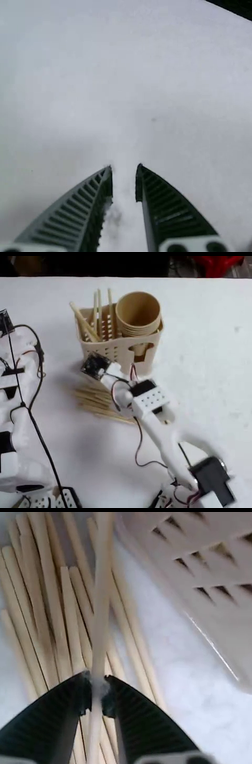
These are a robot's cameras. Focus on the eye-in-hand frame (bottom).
Input: How distant is the point at (47, 625) from the basket wall located at (223, 565)?
A: 0.04 metres
B: 0.06 metres
C: 0.03 metres
D: 0.09 metres
Output: D
Input: Give me the range from the camera to the basket wall located at (223, 565).
A: 0.02 metres
B: 0.09 metres
C: 0.05 metres
Output: B
Input: Based on this photo, what's the distance between the point at (234, 665) and the point at (157, 642)?
A: 0.02 metres
B: 0.09 metres
C: 0.05 metres
Output: C
Input: What's the distance from my viewpoint to the point at (139, 567)?
A: 0.10 metres
B: 0.14 metres
Output: B
Input: Estimate the camera's range to the point at (124, 657).
A: 0.66 metres
B: 0.07 metres
C: 0.15 metres
D: 0.32 metres
Output: C
Input: Please compare the point at (69, 531) and the point at (234, 665) and say which is nearer to the camera.
A: the point at (69, 531)
B: the point at (234, 665)
Output: A
Input: Is the point at (157, 642) less than 0.25 metres from the camera?
A: Yes
B: No
Output: A
